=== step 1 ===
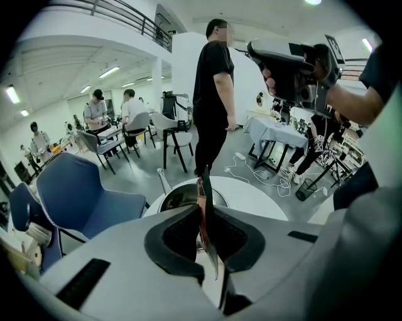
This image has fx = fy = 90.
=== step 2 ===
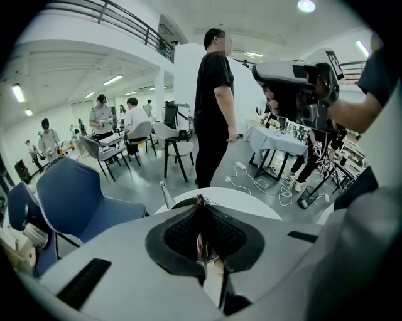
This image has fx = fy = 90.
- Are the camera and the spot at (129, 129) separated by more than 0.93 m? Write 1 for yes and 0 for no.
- 1
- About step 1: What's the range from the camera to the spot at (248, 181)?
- About 1.32 m
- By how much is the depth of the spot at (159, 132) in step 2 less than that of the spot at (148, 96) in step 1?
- 4.67 m
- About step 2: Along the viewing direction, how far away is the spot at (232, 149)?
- About 2.52 m
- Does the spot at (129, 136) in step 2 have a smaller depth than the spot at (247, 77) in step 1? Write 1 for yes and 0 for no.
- 1
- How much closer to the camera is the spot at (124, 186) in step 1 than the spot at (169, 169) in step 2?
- 0.53 m
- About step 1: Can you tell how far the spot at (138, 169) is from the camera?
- About 1.52 m
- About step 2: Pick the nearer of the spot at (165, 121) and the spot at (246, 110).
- The spot at (165, 121)
